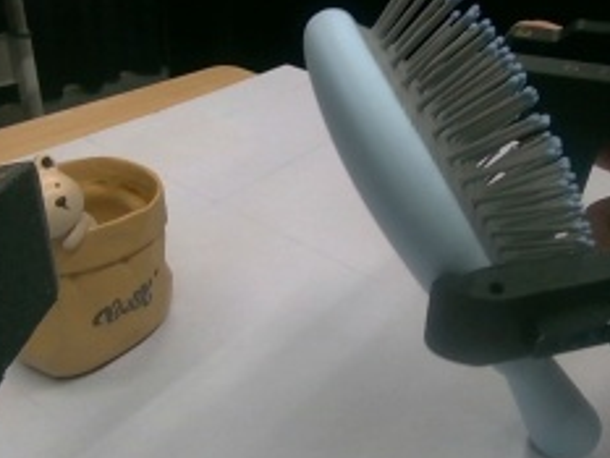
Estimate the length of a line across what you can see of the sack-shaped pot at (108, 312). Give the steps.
Real size ≈ 10.2 cm
Edges: (85, 372), (131, 162)
Apparent size = √((131 - 85)² + (372 - 162)²) = 215 px
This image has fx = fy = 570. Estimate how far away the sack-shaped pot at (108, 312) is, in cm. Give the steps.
Distance from the camera = focal length · real size / apparent size = 570 · 10.2 / 215 = 27.0 cm
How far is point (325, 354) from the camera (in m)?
0.29
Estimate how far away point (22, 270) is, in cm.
7.9
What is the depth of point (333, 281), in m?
0.34
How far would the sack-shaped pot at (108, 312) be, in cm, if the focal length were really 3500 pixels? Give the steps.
Distance from the camera = focal length · real size / apparent size = 3500 · 10.2 / 215 = 166.0 cm
